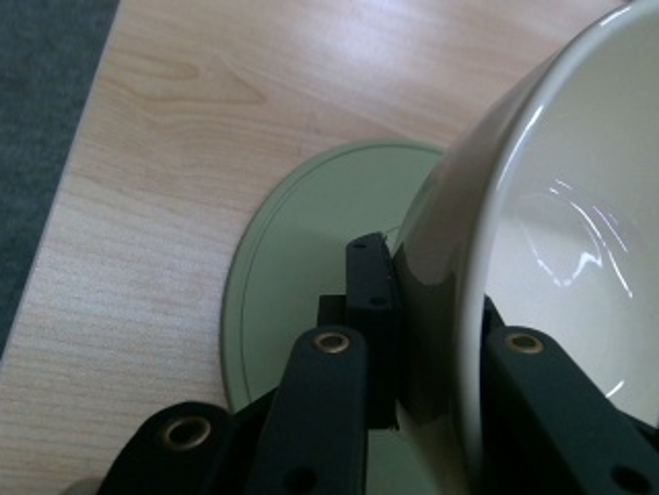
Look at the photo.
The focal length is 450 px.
Operator: What depth does the camera see the green plate at pixel x=316, y=248 at?
Robot: I'd say 15.5 centimetres.
Operator: please estimate depth for the bowl at pixel x=645, y=238
Robot: 15.3 centimetres from the camera.
Operator: For this image, determine the depth of the point at x=464, y=471.
Robot: The camera is 6.5 centimetres from the point at x=464, y=471.
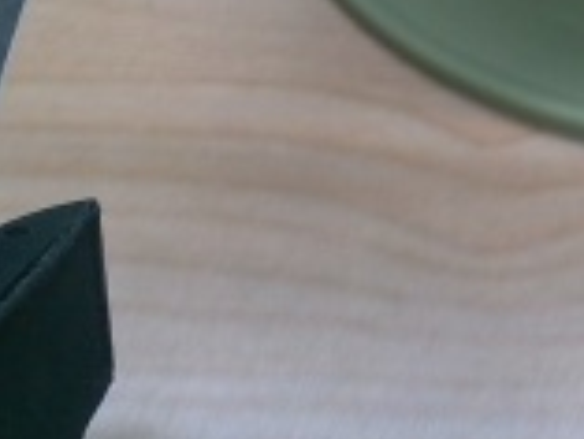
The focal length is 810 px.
Operator: What depth does the camera see the point at x=384, y=373 at?
Robot: I'd say 12.4 centimetres.
Operator: please estimate depth for the point at x=46, y=381
Robot: 8.1 centimetres from the camera.
Operator: For this image, determine the depth of the point at x=210, y=39.
Robot: The camera is 16.4 centimetres from the point at x=210, y=39.
